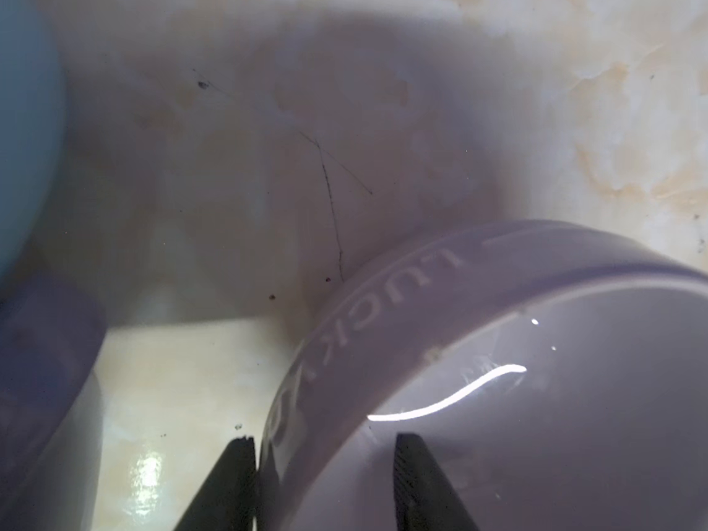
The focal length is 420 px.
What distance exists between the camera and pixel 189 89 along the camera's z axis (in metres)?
0.093

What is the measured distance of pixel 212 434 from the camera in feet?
0.455

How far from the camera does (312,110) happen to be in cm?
10.4

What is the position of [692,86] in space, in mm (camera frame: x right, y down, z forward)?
(105, -53, 136)

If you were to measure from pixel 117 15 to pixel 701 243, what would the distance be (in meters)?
0.205

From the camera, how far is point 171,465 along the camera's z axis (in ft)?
0.456

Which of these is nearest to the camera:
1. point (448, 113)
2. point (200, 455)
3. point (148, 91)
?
point (148, 91)

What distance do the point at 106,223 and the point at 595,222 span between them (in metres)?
0.153

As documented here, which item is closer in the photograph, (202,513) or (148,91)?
(202,513)

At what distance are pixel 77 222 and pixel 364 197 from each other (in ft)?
0.249

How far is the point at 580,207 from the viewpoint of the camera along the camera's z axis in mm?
144

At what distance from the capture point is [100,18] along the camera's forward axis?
8.2cm

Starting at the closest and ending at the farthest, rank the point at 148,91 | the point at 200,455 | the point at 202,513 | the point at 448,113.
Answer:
the point at 202,513
the point at 148,91
the point at 448,113
the point at 200,455

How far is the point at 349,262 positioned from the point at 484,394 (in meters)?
0.058

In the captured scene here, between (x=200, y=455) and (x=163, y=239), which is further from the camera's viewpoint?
(x=200, y=455)

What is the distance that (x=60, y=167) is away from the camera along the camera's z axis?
0.302 feet

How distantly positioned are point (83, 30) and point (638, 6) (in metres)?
0.145

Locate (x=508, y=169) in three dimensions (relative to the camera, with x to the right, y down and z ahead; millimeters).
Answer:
(46, -28, 129)

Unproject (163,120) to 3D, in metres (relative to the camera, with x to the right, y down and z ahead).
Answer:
(-0.046, -0.033, 0.095)

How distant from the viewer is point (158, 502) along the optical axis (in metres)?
0.144

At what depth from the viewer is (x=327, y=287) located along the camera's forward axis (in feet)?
0.420

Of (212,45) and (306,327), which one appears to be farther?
(306,327)

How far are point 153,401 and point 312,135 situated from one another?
0.295 feet
